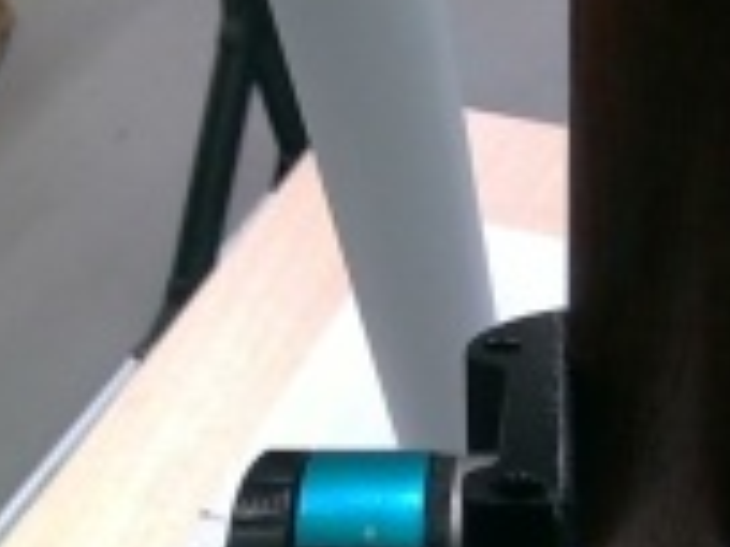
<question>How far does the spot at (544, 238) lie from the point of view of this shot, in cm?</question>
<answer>57.7 cm from the camera.</answer>
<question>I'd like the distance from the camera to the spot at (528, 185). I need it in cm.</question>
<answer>63.0 cm from the camera.</answer>
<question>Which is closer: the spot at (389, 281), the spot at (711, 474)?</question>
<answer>the spot at (711, 474)</answer>
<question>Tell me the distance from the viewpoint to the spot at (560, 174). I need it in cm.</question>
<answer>It's about 63.3 cm away.</answer>
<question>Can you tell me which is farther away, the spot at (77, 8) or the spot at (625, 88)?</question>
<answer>The spot at (77, 8), I'd say.</answer>
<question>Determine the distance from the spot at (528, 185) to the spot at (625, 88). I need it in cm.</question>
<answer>55.4 cm or so.</answer>
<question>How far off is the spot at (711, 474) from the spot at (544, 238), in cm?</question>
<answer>The distance is about 48.6 cm.</answer>
